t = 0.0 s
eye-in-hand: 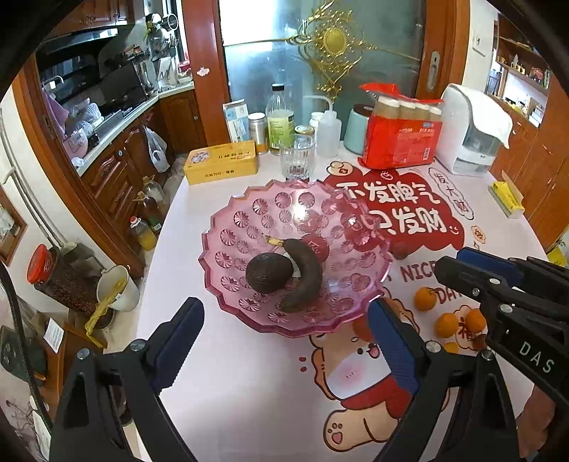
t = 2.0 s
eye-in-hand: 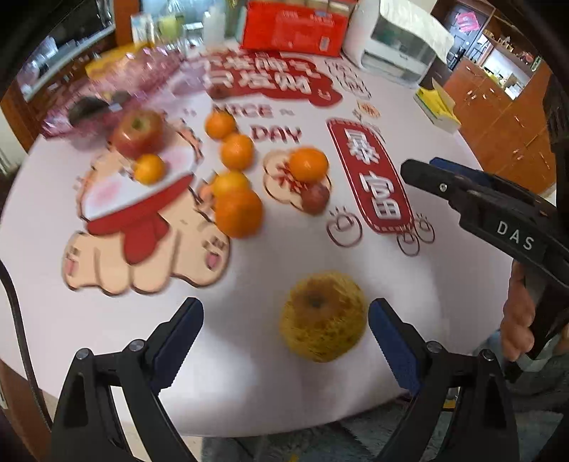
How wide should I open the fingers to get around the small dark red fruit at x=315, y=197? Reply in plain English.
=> About 1.1 inches.
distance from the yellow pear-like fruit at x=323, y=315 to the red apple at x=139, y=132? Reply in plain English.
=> Looks like 10.2 inches.
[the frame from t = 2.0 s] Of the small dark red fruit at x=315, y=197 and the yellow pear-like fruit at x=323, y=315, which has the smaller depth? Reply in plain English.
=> It looks like the yellow pear-like fruit is nearer.
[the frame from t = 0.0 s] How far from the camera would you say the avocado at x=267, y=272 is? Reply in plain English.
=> It's 11.1 inches away.
